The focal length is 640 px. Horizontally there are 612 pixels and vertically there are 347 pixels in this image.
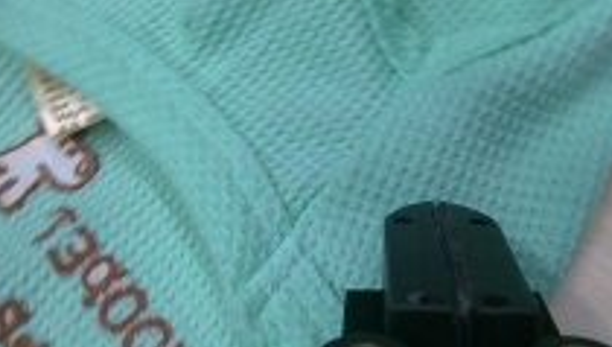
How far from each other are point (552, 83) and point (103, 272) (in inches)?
3.16

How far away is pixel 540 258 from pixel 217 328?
50 mm

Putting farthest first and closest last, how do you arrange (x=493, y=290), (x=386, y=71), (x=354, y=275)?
1. (x=386, y=71)
2. (x=354, y=275)
3. (x=493, y=290)

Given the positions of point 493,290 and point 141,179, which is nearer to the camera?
point 493,290

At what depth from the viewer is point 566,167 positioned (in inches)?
3.92

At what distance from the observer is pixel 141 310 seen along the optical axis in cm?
9.9

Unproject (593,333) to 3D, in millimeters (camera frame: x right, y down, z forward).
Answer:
(50, 28, 105)

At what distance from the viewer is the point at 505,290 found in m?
0.07

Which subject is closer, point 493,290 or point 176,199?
point 493,290

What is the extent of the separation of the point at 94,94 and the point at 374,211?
0.06m

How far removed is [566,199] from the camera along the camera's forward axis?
9.6cm

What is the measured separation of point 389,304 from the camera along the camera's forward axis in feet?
0.24

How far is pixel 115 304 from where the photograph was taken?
0.329 feet

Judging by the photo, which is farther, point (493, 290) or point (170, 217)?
point (170, 217)

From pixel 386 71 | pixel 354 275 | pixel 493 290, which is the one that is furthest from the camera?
pixel 386 71

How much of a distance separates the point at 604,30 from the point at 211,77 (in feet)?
0.23

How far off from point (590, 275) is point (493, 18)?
5.1cm

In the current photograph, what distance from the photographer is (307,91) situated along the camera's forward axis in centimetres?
11.2

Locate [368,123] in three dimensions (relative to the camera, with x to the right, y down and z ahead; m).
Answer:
(0.011, -0.008, 0.107)

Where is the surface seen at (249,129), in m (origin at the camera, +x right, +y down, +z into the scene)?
(-0.009, -0.007, 0.108)

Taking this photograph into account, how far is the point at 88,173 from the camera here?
115 mm

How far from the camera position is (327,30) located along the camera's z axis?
0.12 m

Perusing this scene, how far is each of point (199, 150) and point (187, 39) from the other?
0.087 ft
